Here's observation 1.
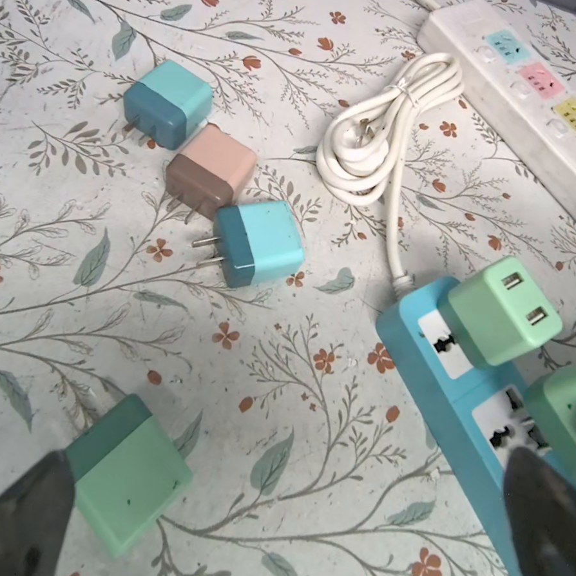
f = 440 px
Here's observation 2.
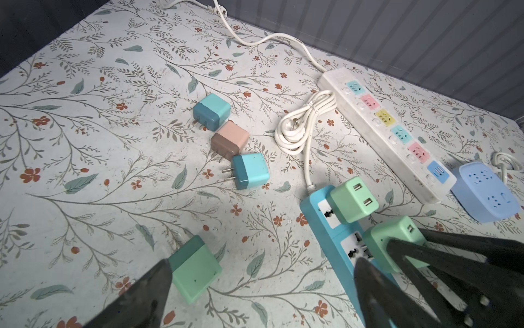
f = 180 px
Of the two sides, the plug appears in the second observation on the right.
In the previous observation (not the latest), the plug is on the right.
